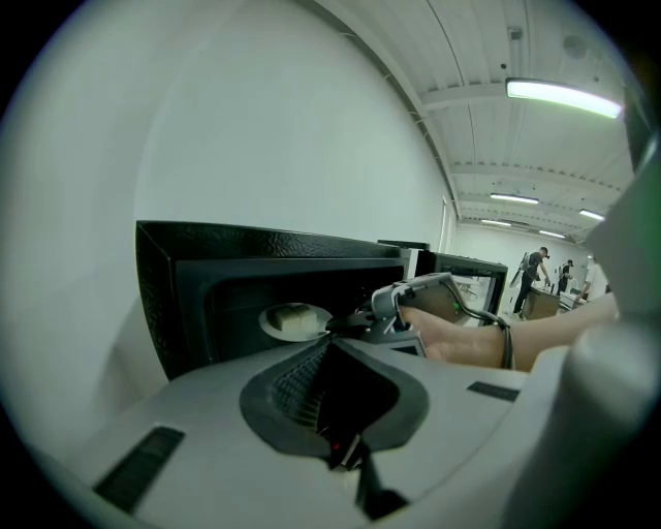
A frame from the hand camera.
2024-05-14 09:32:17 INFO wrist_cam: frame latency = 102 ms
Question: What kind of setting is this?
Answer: A large indoor room with white walls

Question: How far is pixel (310, 181) from the white plate seen at (294, 321)?
Answer: ~619 millimeters

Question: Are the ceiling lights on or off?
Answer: The ceiling lights are on.

Question: I'm trying to figure out if pixel (281, 139) or pixel (460, 191) is closer to the camera. Which?
Answer: Pixel (281, 139) sits closer.

Question: How far into the scene is pixel (295, 324), counting from the camera?
Answer: Close to 279 millimeters.

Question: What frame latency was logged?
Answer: The logged frame latency was 102 ms.

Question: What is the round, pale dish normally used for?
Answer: Holding or serving food

Question: At what distance from the camera does the white plate seen at (294, 321) appear?
Answer: Maybe 282 millimeters.

